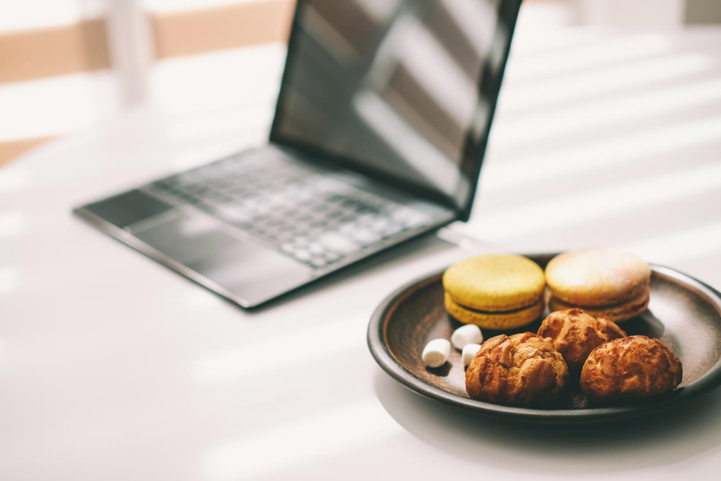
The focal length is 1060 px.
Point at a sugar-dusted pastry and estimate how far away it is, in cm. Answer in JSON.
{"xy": [599, 283], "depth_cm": 55.1}
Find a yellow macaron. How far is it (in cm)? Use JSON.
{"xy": [494, 290], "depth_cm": 55.9}
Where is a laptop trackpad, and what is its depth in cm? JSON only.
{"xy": [224, 257], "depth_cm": 65.8}
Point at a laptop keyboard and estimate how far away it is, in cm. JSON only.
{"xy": [291, 205], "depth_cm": 72.3}
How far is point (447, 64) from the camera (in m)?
0.693
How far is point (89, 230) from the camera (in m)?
0.742
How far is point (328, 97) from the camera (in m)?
0.791
